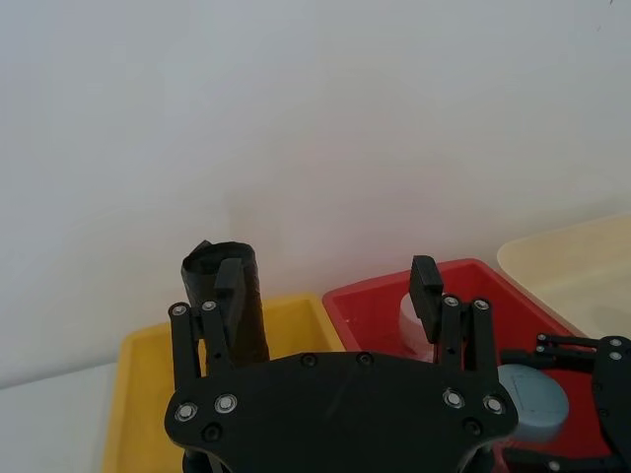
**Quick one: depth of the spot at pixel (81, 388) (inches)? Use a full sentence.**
Seen from the camera, the spot at pixel (81, 388) lies at a depth of 15.6 in.

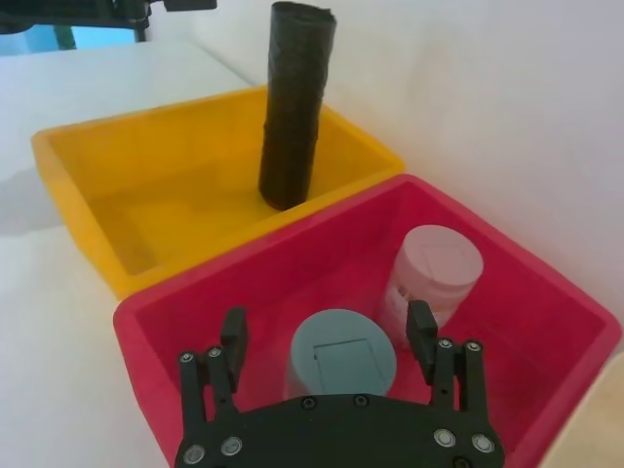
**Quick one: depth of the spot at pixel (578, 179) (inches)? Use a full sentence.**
Seen from the camera, the spot at pixel (578, 179) lies at a depth of 11.0 in.

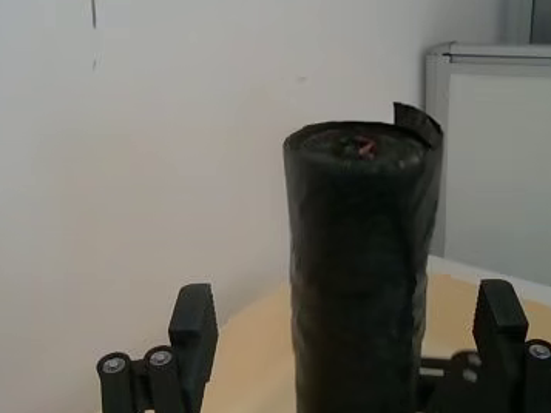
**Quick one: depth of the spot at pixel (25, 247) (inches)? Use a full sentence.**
Seen from the camera, the spot at pixel (25, 247) lies at a depth of 15.7 in.

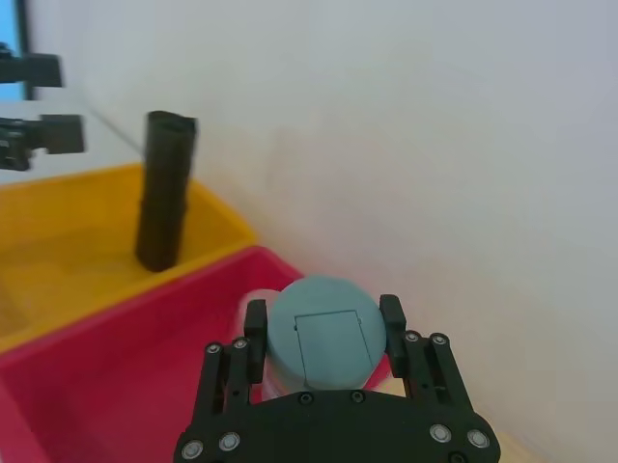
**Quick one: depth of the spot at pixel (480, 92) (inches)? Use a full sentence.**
Seen from the camera, the spot at pixel (480, 92) lies at a depth of 11.2 in.

